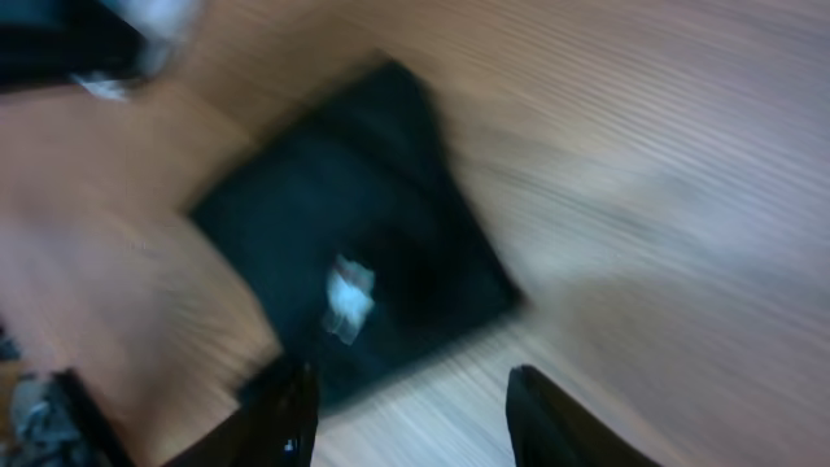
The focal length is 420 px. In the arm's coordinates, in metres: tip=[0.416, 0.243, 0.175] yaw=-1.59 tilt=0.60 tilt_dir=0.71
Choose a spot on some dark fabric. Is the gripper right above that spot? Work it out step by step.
Dark fabric: pixel (344, 192)
Going straight down, the gripper lands at: (535, 289)
Offset right in the picture ≈ -0.127 m
Offset up in the picture ≈ 0.063 m
Picture right, in the arm's axes = (cos(yaw), sin(yaw)) = (cos(-1.59), sin(-1.59)) = (-0.019, -1.000)
Picture up, in the arm's axes = (-sin(yaw), cos(yaw)) = (1.000, -0.019)
Move = offset right × picture right + offset up × picture up = -0.127 × (-0.019, -1.000) + 0.063 × (1.000, -0.019) = (0.065, 0.126) m
Goal = tip + move = (0.416, 0.243) + (0.065, 0.126) = (0.481, 0.369) m
Distance to move = √(0.065² + 0.126²) = 0.142 m
Lined up (within 0.02 m)? 0.142 ≥ 0.02, so no
